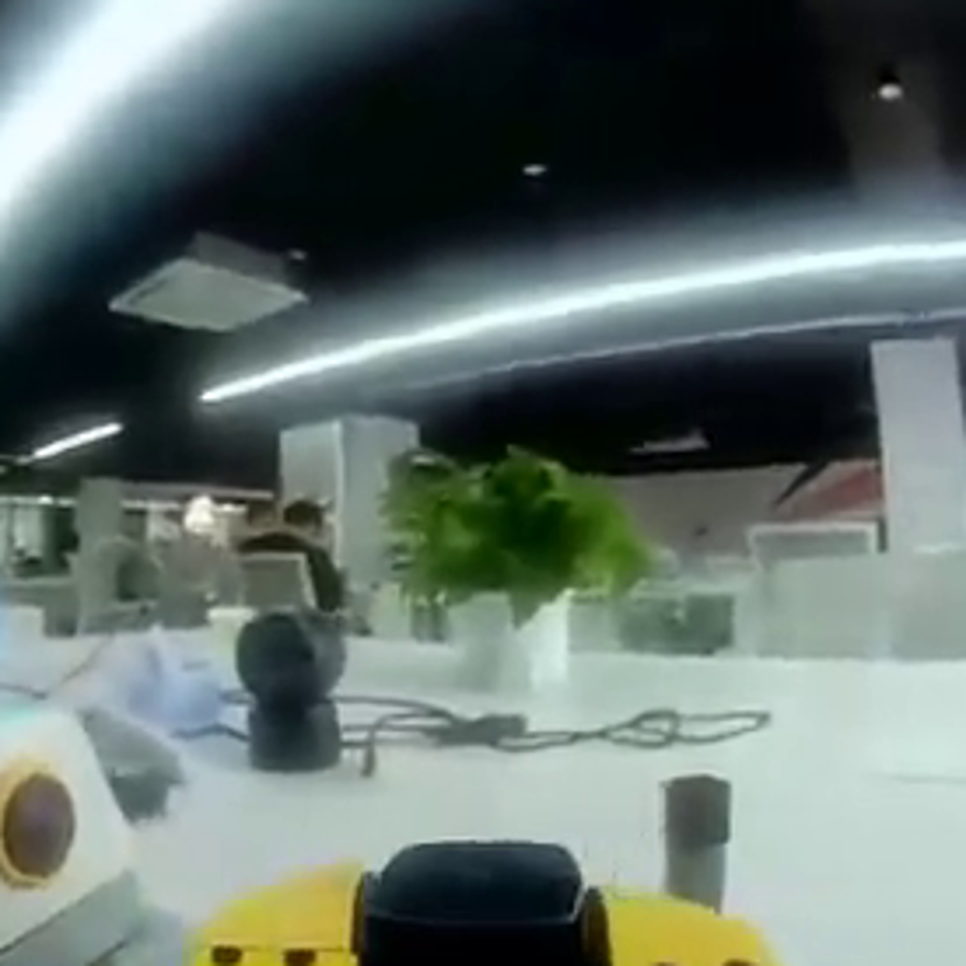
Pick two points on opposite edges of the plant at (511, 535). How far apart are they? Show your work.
Actual size ~ 30.8 cm
Endpoints: (398, 539), (636, 531)
Size in pixels = sqrt((636 - 398)**2 + (539 - 531)**2) = 238 px
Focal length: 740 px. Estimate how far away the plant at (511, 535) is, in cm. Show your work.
Distance from the camera = focal length * actual size / size in pixels = 740 * 30.8 / 238 = 95.8 cm
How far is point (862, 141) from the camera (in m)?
2.590
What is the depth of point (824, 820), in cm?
42.2
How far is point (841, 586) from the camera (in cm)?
142.2
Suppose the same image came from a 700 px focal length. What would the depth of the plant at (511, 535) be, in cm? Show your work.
Distance from the camera = focal length * actual size / size in pixels = 700 * 30.8 / 238 = 90.6 cm
